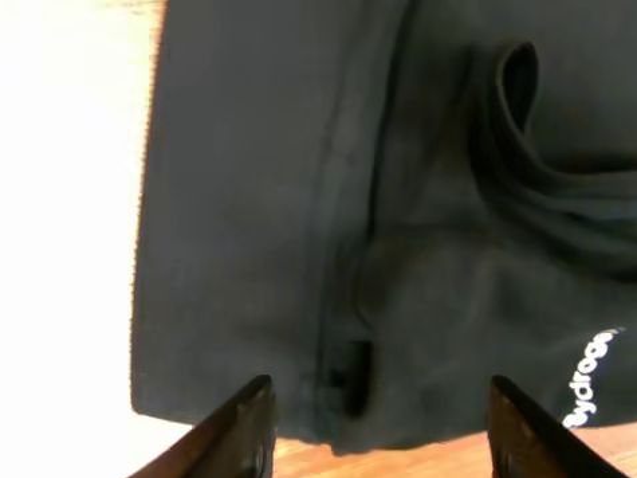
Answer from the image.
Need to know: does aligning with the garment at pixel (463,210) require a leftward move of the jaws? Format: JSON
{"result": false}
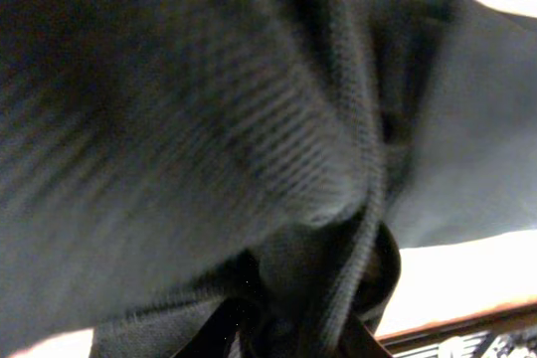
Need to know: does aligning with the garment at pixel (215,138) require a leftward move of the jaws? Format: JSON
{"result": true}
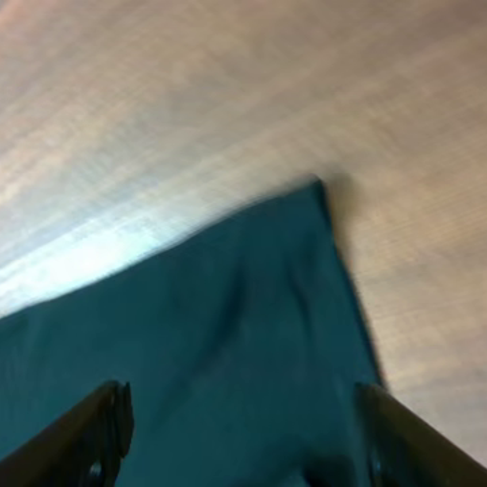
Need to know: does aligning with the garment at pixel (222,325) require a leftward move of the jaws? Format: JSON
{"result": true}
